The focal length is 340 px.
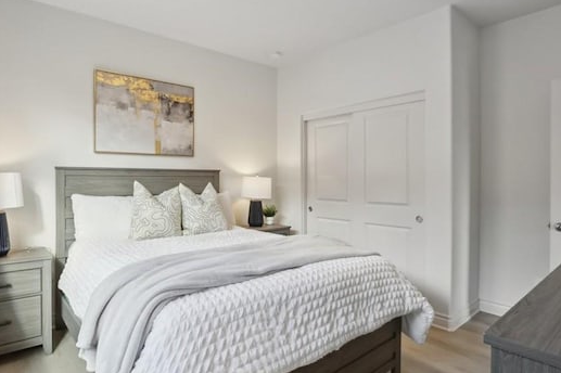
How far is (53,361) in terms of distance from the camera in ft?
7.31

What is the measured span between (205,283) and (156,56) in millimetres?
2676

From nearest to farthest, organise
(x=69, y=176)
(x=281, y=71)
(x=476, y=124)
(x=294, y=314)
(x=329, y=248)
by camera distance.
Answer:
(x=294, y=314) < (x=329, y=248) < (x=69, y=176) < (x=476, y=124) < (x=281, y=71)

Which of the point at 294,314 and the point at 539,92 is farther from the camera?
the point at 539,92

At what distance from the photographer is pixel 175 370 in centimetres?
123

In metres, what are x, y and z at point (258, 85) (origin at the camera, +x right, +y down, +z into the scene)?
(-0.28, -1.28, 4.22)

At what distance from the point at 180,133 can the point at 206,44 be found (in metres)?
1.01

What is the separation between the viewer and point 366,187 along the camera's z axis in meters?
3.58

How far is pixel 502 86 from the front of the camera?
322 centimetres

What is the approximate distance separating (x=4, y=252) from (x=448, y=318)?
135 inches

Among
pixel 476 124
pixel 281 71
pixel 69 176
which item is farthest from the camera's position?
pixel 281 71

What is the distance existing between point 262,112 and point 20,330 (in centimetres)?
319

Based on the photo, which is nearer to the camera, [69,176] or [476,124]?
[69,176]

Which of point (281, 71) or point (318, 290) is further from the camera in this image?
point (281, 71)

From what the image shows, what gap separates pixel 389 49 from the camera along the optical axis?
3.27m

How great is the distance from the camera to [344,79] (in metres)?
3.66

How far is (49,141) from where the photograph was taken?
2.70 metres

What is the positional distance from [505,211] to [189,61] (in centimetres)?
342

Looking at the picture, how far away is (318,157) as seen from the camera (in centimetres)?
407

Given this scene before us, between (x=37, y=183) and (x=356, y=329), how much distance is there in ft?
8.58

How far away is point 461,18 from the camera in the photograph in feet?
9.93

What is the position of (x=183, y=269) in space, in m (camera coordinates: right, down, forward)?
(-0.46, 0.39, 1.58)

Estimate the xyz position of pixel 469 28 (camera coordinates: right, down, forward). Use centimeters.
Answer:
(172, -145, 316)
